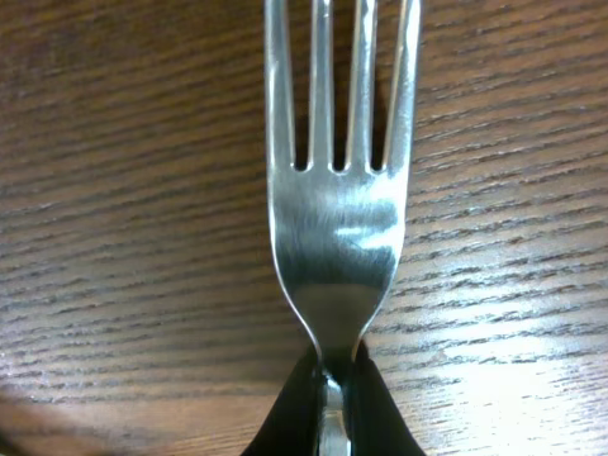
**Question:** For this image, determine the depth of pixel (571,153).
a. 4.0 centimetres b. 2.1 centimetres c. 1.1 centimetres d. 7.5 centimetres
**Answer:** d

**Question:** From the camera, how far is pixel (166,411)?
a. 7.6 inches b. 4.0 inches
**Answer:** b

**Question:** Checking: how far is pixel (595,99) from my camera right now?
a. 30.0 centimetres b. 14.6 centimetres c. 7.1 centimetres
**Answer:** c

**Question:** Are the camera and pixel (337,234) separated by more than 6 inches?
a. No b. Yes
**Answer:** a

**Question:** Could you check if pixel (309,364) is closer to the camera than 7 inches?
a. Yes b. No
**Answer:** a

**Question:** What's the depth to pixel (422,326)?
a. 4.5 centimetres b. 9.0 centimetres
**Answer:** b

